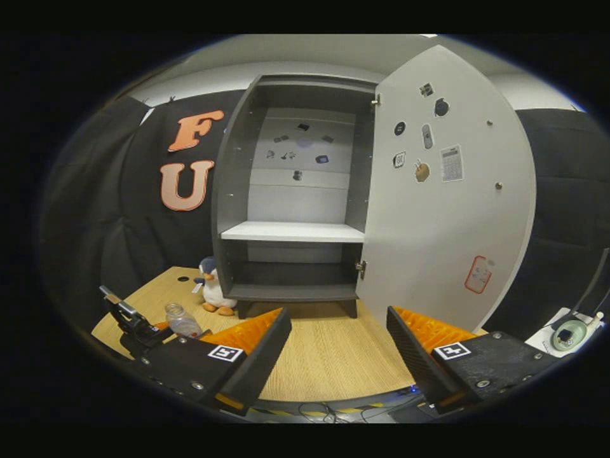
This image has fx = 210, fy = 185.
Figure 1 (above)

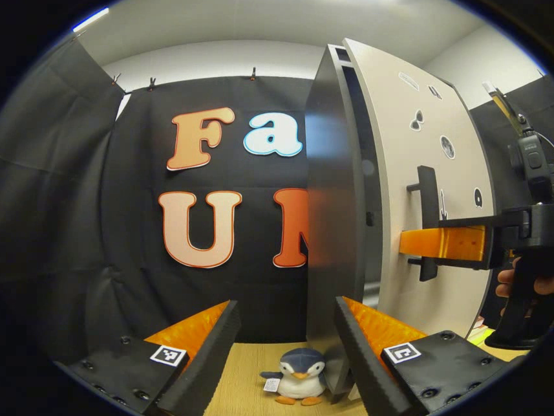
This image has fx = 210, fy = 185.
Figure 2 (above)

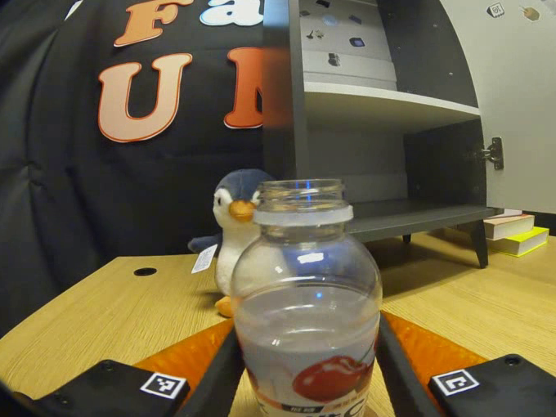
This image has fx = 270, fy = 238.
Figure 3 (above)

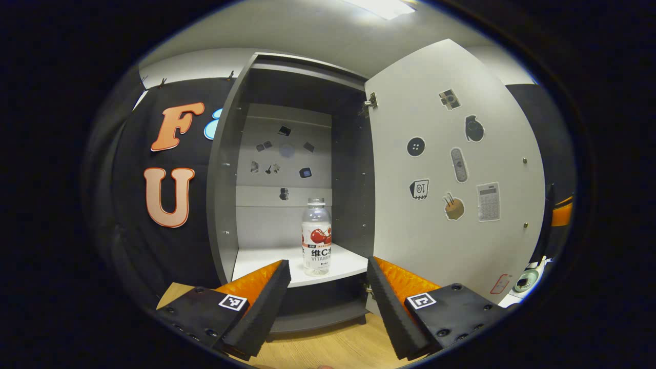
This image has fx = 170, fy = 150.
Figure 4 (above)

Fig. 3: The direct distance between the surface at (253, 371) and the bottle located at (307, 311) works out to 2.1 inches.
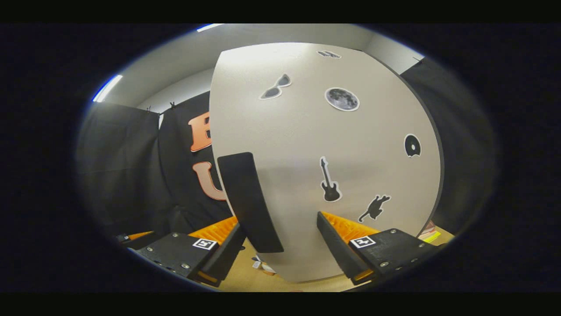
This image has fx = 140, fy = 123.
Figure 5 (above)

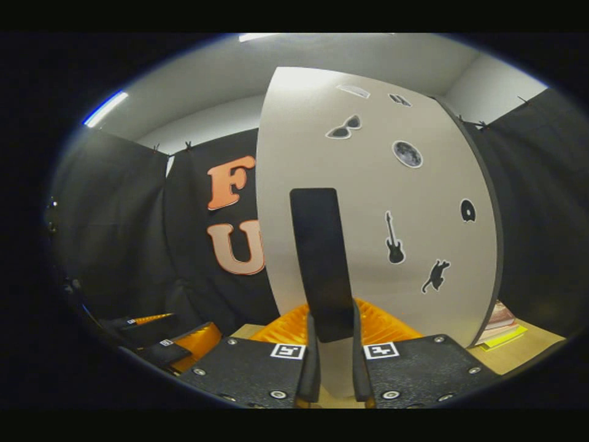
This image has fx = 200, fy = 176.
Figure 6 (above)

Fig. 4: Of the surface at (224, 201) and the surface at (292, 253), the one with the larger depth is the surface at (292, 253).
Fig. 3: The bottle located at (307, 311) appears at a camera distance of 3.7 inches.
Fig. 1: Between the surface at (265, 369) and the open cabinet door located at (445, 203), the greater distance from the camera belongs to the open cabinet door located at (445, 203).
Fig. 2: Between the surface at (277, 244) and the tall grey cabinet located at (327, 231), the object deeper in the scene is the surface at (277, 244).
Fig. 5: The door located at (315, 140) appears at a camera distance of 6.3 inches.
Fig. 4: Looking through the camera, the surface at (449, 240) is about 7.5 inches away.
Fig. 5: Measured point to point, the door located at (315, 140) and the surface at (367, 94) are 5.2 inches apart.
